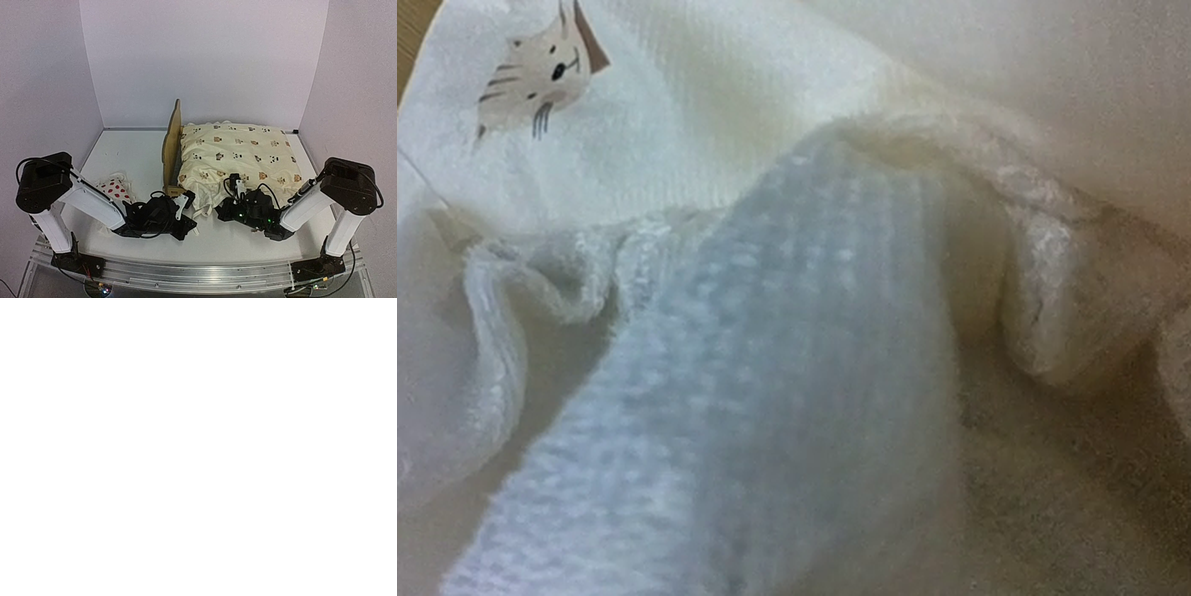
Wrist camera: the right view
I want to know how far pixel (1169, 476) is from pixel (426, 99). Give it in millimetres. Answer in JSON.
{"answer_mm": 135}
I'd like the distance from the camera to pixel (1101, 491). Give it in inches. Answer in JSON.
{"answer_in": 2.3}
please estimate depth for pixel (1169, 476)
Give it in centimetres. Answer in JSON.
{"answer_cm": 5.7}
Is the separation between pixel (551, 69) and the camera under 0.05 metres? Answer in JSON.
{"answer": false}
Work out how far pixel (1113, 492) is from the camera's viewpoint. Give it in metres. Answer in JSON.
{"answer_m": 0.059}
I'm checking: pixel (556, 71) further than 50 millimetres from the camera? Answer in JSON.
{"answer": true}
